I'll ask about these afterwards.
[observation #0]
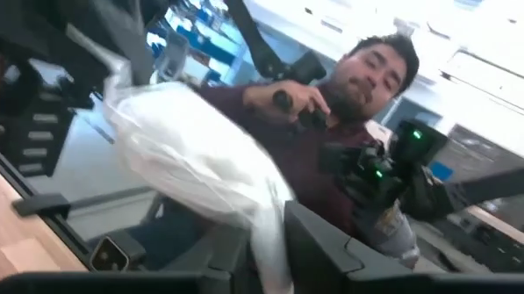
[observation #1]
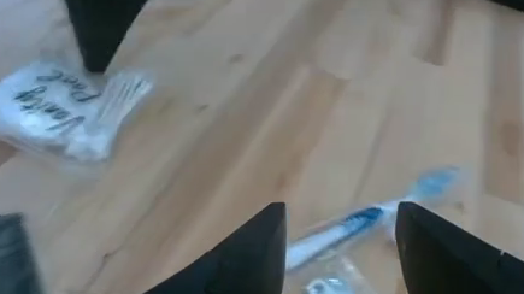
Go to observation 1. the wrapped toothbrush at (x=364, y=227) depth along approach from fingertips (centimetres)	14
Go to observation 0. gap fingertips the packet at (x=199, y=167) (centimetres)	3
